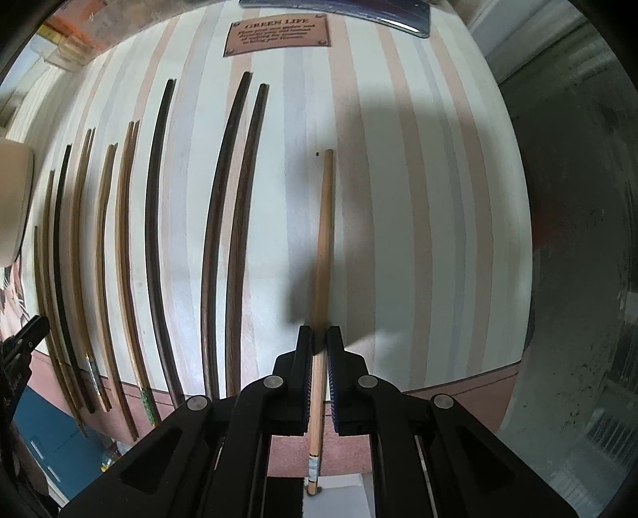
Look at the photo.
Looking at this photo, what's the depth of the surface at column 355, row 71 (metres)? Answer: Roughly 0.115 m.
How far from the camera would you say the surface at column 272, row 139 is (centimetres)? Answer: Around 11.8 cm.
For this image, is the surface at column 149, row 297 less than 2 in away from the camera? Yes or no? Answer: no
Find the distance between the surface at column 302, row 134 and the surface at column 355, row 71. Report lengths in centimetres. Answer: About 5.9 cm.
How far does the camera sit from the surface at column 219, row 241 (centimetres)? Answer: Estimated at 12.2 cm.
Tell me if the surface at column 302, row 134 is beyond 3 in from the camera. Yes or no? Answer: yes
